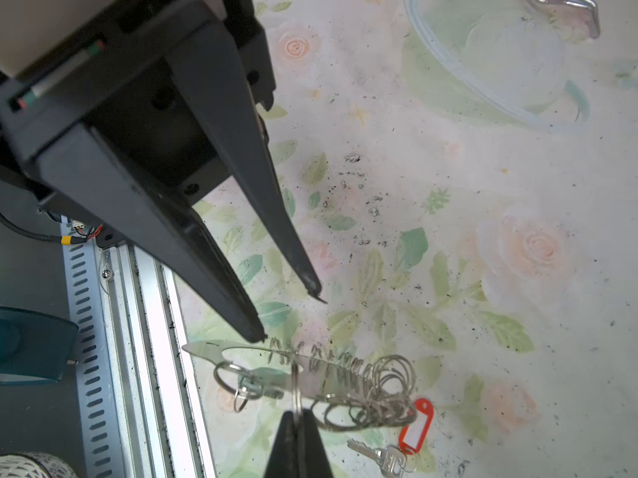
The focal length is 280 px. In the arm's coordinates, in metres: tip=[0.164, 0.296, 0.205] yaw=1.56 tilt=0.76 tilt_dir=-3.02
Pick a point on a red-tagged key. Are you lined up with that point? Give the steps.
Red-tagged key: at (414, 432)
Spot straight below the gripper: (317, 377)
Gap right in the image ≈ 0.088 m
Gap up in the image ≈ -0.045 m
Image right, in the arm's axes = (cos(yaw), sin(yaw)) = (cos(1.56), sin(1.56)) = (0.011, 1.000)
Image up, in the arm's axes = (-sin(yaw), cos(yaw)) = (-1.000, 0.011)
Move = gap right × image right + gap up × image up = 0.088 × (0.011, 1.000) + (-0.045) × (-1.000, 0.011) = (0.046, 0.088) m
Goal = tip + move = (0.164, 0.296) + (0.046, 0.088) = (0.210, 0.384) m
Length of the move = √(0.046² + 0.088²) = 0.099 m
Lined up (within 0.02 m)? 0.099 ≥ 0.02, so no
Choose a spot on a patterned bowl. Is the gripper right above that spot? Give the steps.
Patterned bowl: at (24, 475)
Spot straight below the gripper: (317, 377)
Gap right in the image ≈ -0.254 m
Gap up in the image ≈ -0.073 m
Image right, in the arm's axes = (cos(yaw), sin(yaw)) = (cos(1.56), sin(1.56)) = (0.011, 1.000)
Image up, in the arm's axes = (-sin(yaw), cos(yaw)) = (-1.000, 0.011)
Move = gap right × image right + gap up × image up = -0.254 × (0.011, 1.000) + (-0.073) × (-1.000, 0.011) = (0.070, -0.255) m
Goal = tip + move = (0.164, 0.296) + (0.070, -0.255) = (0.234, 0.041) m
Length of the move = √(0.070² + (-0.255)²) = 0.264 m
Lined up (within 0.02 m)? 0.264 ≥ 0.02, so no
